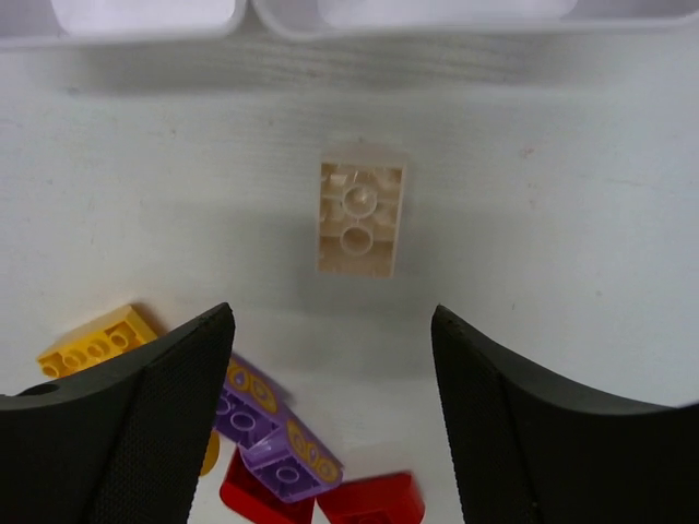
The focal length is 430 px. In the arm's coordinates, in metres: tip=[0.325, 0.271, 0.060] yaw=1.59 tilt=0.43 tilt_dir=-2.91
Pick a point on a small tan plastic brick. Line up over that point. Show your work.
Small tan plastic brick: pixel (356, 222)
Spot straight below the gripper: (341, 276)
Offset right in the picture ≈ 0.005 m
Offset up in the picture ≈ 0.024 m
Picture right, in the arm's axes = (cos(yaw), sin(yaw)) = (cos(1.59), sin(1.59)) = (-0.019, 1.000)
Picture up, in the arm's axes = (-sin(yaw), cos(yaw)) = (-1.000, -0.019)
Move = offset right * picture right + offset up * picture up = 0.005 * (-0.019, 1.000) + 0.024 * (-1.000, -0.019) = (-0.024, 0.005) m
New position = tip + move = (0.325, 0.271) + (-0.024, 0.005) = (0.301, 0.276) m
Length of the move = sqrt((-0.024)^2 + 0.005^2) = 0.025 m
Lined up before the move (within 0.02 m)? 0.025 >= 0.02, so no
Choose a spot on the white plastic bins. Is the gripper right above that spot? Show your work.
White plastic bins: pixel (460, 18)
Spot straight below the gripper: (341, 276)
Offset right in the picture ≈ 0.039 m
Offset up in the picture ≈ 0.093 m
Picture right, in the arm's axes = (cos(yaw), sin(yaw)) = (cos(1.59), sin(1.59)) = (-0.019, 1.000)
Picture up, in the arm's axes = (-sin(yaw), cos(yaw)) = (-1.000, -0.019)
Move = offset right * picture right + offset up * picture up = 0.039 * (-0.019, 1.000) + 0.093 * (-1.000, -0.019) = (-0.094, 0.037) m
New position = tip + move = (0.325, 0.271) + (-0.094, 0.037) = (0.231, 0.308) m
Length of the move = sqrt((-0.094)^2 + 0.037^2) = 0.101 m
Lined up (within 0.02 m)? 0.101 >= 0.02, so no
